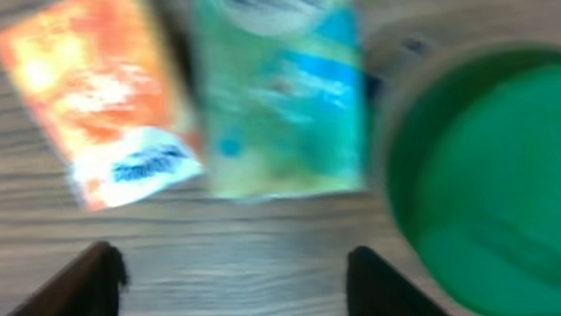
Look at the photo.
[request] Suppose the lens faces north horizontally: is the orange snack packet @ (84,58) more to the west or east of the image centre?
[reply] west
[request] Which side of the orange snack packet @ (84,58), left or right from the camera's view, can a gripper come in from sideways with no risk of bumping the teal packet @ (279,53)?
[reply] left
